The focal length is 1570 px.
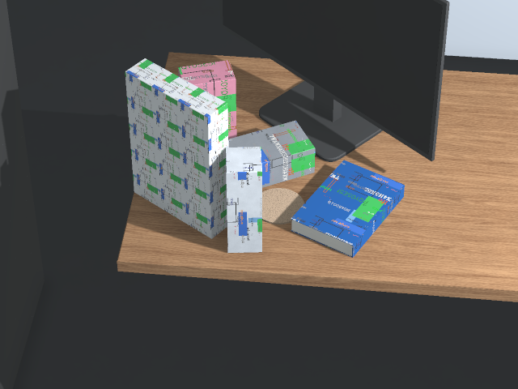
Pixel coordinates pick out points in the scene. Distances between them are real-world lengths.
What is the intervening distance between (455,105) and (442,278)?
50.0cm

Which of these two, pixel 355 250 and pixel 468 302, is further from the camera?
pixel 468 302

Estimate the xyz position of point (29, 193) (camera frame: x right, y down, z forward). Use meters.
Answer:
(-0.538, -0.003, 3.670)

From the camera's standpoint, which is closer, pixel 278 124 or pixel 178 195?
pixel 178 195

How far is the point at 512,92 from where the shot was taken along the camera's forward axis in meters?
3.252

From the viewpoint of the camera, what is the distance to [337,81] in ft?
10.071

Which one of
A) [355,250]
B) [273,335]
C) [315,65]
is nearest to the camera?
[355,250]

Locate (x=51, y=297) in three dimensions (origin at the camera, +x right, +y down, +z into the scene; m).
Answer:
(-0.512, 0.254, 3.857)

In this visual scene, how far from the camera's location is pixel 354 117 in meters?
3.178

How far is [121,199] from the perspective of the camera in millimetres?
4118

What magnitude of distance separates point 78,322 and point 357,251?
110.6cm

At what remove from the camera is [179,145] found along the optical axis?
2.839 meters

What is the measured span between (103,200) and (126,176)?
0.111m

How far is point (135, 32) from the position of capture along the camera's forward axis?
15.286 feet

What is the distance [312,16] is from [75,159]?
137.2cm

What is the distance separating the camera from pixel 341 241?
2.889 metres

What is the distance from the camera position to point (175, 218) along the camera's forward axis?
117.14 inches
